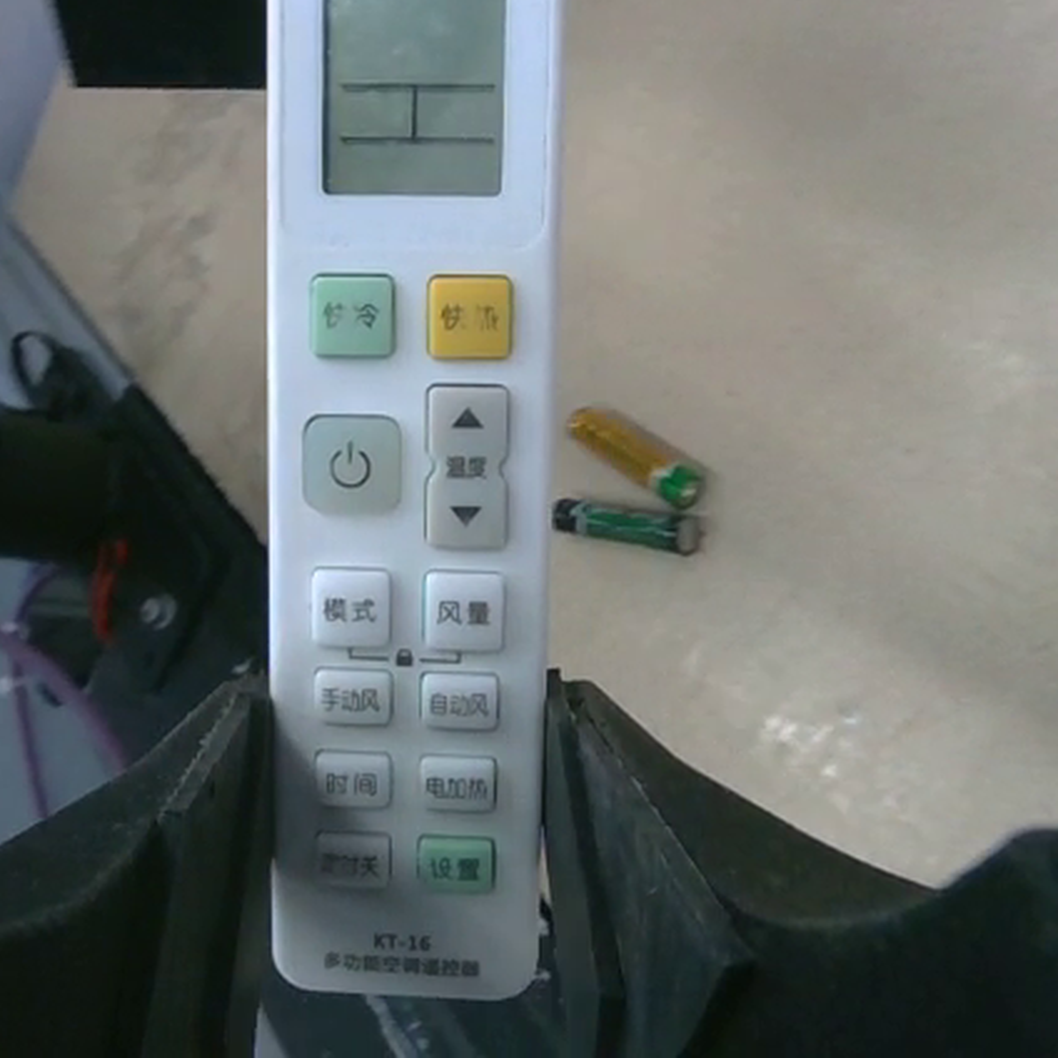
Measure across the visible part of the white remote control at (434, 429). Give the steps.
Physical size ≈ 3.5 cm
Opposite edges: (270, 429), (557, 429)
Size in pixels = 557 - 270 = 287 px
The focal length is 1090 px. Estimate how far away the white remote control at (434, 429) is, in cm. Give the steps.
Depth = focal length × physical size / size in pixels = 1090 × 3.5 / 287 = 13.3 cm
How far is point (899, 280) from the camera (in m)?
0.249
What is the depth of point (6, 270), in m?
0.633
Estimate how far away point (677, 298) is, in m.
0.293
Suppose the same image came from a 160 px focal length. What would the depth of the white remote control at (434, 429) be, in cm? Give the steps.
Depth = focal length × physical size / size in pixels = 160 × 3.5 / 287 = 2.0 cm
